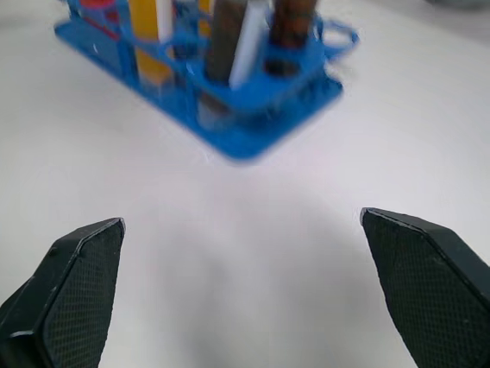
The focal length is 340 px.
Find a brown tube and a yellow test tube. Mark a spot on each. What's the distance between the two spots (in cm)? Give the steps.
Brown tube: pixel (293, 17), depth ≈ 21.0 cm
Yellow test tube: pixel (151, 15), depth ≈ 21.0 cm
Gap in the image plane ≈ 8.8 cm
Depth gap = 21.0 - 21.0 = 0.0 cm
Total distance = √(gap in the image plane² + depth gap²) = √(8.8² + 0.0²) = 8.8 cm
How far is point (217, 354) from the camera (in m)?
0.145
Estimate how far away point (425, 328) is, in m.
0.072
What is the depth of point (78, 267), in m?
0.070
